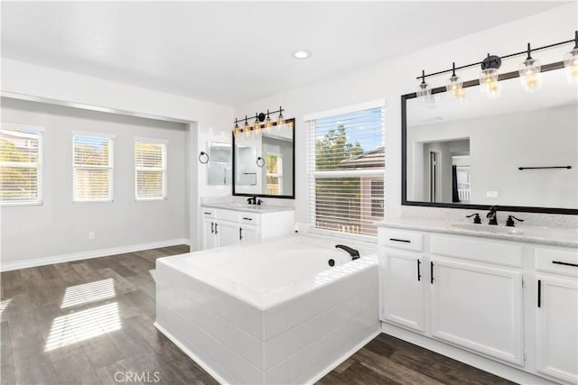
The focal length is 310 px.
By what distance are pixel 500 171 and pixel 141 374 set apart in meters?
2.93

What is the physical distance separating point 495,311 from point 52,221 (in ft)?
18.1

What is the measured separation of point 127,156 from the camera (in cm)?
529

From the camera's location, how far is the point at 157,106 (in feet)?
13.8

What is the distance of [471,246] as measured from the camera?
80.0 inches

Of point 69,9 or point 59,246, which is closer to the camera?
point 69,9

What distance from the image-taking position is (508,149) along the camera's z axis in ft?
7.55

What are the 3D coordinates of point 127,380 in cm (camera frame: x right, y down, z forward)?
(-100, 117, 190)

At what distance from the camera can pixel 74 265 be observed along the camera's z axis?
4508mm

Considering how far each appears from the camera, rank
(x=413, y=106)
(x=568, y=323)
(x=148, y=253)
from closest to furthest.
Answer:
(x=568, y=323) < (x=413, y=106) < (x=148, y=253)

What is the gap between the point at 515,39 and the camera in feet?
7.58

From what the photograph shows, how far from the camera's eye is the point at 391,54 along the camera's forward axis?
9.56ft

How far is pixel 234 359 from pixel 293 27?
7.93 feet

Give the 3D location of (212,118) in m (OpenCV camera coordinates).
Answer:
(-1.20, -1.17, 4.83)

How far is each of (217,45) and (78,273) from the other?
3543 millimetres

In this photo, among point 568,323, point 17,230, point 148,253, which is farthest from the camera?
point 148,253

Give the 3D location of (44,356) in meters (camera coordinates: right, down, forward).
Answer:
(-1.73, 1.17, 2.17)

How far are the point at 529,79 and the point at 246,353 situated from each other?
2.59 metres

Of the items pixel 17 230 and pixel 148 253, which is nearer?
pixel 17 230

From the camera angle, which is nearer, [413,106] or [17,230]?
[413,106]

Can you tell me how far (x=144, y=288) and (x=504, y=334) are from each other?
3.44 metres

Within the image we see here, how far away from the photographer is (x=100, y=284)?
3.70m

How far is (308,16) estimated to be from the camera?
7.50 feet
